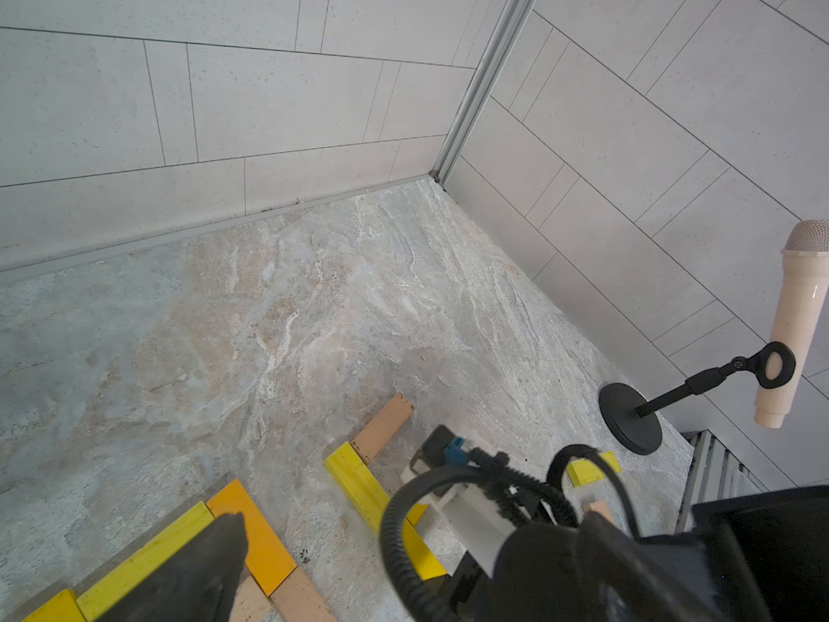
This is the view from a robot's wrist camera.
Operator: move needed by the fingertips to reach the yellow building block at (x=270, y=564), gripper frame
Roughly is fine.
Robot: left: 0.12 m, down: 0.21 m, forward: 0.11 m
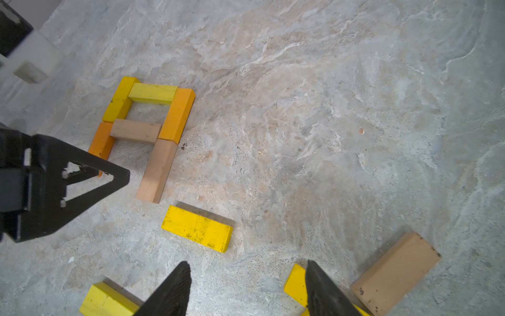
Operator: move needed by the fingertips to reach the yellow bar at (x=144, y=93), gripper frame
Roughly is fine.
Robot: left: 0.18 m, up: 0.06 m, forward: 0.28 m
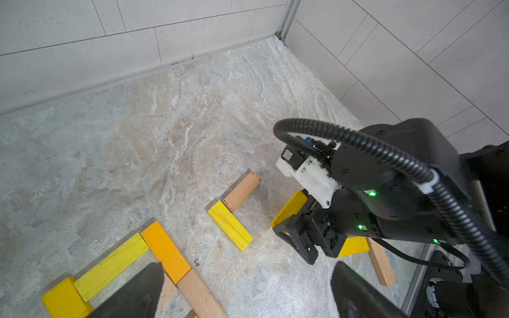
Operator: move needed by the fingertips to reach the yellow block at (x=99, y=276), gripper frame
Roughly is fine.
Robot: left: 0.20 m, down: 0.14 m, forward: 0.09 m
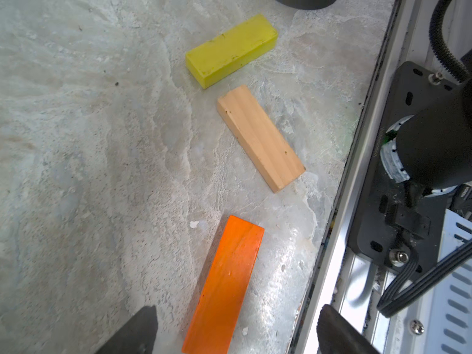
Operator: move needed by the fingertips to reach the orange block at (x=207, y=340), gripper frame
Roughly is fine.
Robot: left: 0.02 m, down: 0.05 m, forward: 0.02 m
